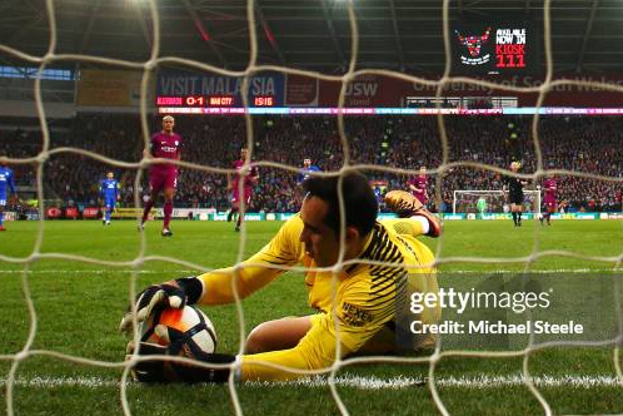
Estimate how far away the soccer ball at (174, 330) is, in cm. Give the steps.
Opposite edges: (141, 330), (216, 331)
True span ≈ 31.7 cm
Apparent span = √((216 - 141)² + (331 - 330)²) = 75 px
Focal length ≈ 640 px
Distance = focal length × true span / apparent span = 640 × 31.7 / 75 = 270.5 cm
